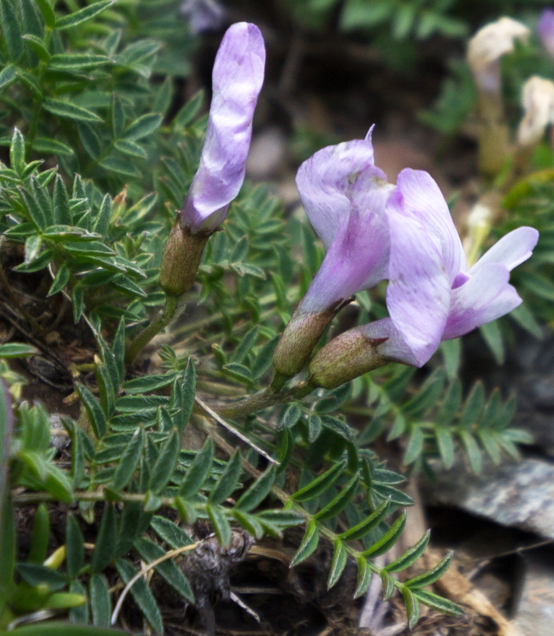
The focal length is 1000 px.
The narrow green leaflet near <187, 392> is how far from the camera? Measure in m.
Looks like 0.083 metres.

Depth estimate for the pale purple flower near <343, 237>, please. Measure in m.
The pale purple flower near <343, 237> sits about 0.078 metres away.

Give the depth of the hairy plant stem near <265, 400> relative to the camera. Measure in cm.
Somewhere near 8.5 centimetres.

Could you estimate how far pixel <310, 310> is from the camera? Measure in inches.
Estimated at 3.2 inches.

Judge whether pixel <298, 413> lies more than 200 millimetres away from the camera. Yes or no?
No

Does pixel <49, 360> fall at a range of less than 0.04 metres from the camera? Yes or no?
No

